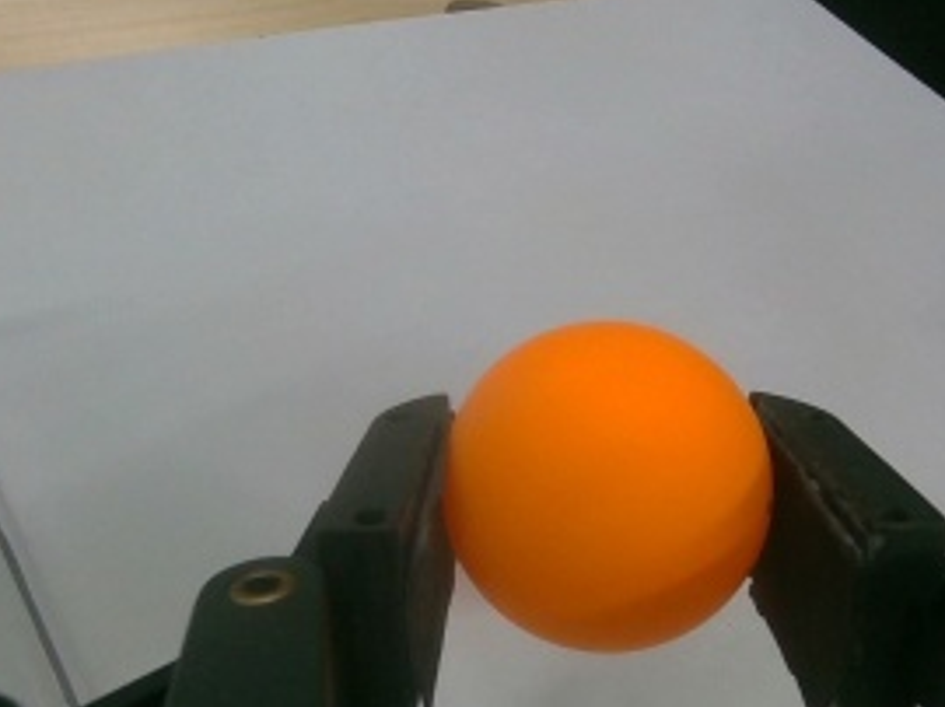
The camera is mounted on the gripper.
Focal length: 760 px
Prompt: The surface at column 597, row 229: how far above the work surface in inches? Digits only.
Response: 0.0

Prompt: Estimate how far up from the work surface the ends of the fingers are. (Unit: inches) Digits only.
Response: 4.6

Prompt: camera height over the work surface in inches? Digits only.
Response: 8.2

